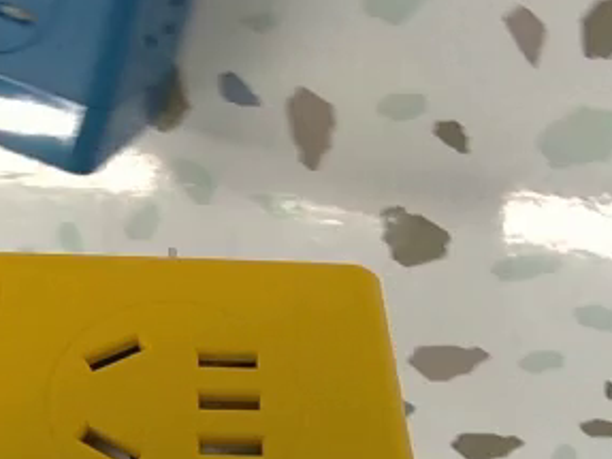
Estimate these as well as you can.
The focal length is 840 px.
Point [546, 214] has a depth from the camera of 0.23 m.
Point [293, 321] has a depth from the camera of 0.11 m.
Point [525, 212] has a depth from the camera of 0.23 m.
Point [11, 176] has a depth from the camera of 0.24 m.
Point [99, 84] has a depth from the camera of 0.17 m.
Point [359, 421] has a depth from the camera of 0.10 m.
